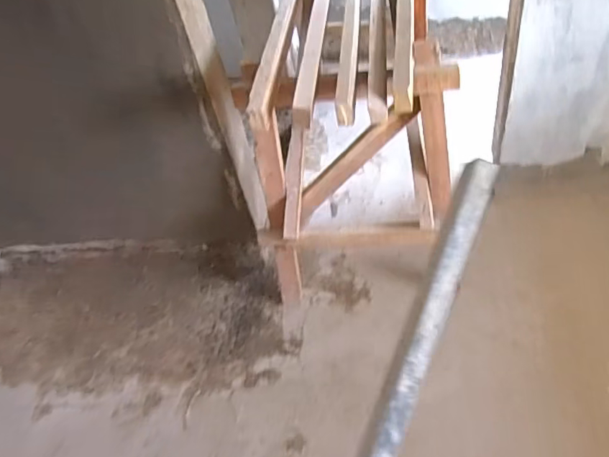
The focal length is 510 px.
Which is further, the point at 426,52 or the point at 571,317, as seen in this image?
the point at 571,317

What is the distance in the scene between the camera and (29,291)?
1826 millimetres

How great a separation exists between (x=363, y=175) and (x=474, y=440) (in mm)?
937

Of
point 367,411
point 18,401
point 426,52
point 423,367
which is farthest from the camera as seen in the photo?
point 18,401

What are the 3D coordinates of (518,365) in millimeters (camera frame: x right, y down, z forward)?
(574, 354, 1375)

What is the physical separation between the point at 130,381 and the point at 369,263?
77.1 cm

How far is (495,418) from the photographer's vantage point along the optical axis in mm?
1284

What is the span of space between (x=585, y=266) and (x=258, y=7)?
143.9cm

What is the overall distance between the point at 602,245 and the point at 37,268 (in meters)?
1.836

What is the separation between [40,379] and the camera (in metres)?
1.639

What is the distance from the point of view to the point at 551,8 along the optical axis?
1162mm

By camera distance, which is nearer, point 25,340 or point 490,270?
point 490,270

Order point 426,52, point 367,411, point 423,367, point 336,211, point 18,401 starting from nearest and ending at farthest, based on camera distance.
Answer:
point 423,367
point 426,52
point 367,411
point 18,401
point 336,211

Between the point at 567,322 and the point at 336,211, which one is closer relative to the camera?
the point at 567,322

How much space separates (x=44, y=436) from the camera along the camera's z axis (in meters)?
1.538

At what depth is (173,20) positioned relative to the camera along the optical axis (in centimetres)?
108.4

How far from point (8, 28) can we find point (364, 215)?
1179 millimetres

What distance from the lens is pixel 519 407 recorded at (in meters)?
1.292

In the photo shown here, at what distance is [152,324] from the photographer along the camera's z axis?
169.5 cm

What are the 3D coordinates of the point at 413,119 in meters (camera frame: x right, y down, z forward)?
(0.285, -0.283, 1.265)

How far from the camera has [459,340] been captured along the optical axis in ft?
4.574

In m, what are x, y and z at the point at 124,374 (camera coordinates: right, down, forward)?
(-0.503, 0.401, 1.614)

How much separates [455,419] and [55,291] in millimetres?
1288
